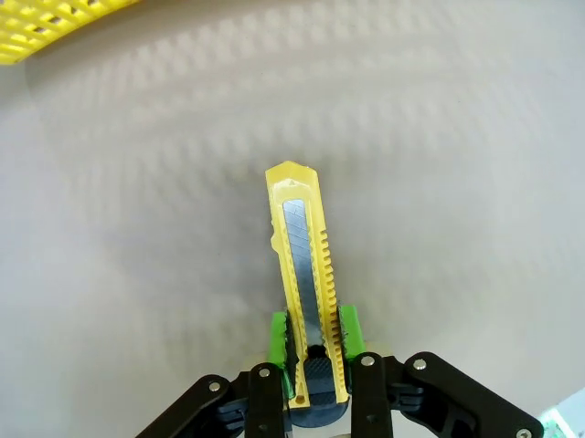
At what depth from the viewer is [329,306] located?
0.137 m

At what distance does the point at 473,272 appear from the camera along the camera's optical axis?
0.555 feet

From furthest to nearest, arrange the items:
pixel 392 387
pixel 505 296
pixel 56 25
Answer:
pixel 505 296 > pixel 56 25 > pixel 392 387

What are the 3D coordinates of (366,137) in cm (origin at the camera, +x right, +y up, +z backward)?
(3.8, 4.2, -15.8)

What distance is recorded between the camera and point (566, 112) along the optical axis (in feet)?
0.497

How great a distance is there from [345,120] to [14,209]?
0.710 ft

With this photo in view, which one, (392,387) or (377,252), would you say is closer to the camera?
(392,387)

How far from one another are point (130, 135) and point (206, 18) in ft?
0.243

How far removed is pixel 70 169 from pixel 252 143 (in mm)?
110

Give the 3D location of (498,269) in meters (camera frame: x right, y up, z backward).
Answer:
(0.124, -0.029, -0.169)

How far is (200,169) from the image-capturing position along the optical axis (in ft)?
0.529

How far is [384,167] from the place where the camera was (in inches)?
6.30

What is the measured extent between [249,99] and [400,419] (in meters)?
0.217

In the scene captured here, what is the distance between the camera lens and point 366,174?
161 mm

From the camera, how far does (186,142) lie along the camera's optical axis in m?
0.159

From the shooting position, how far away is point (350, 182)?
16.2cm

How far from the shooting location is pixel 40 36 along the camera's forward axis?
0.132 meters

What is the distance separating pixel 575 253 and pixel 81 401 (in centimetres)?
37.6

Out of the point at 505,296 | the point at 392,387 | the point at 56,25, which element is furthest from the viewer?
the point at 505,296

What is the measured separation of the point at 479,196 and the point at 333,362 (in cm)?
11.7

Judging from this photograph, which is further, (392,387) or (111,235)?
(111,235)

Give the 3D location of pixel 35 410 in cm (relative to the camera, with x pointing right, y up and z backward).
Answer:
(-22.9, -17.0, -19.6)

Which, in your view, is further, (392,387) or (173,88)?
(173,88)
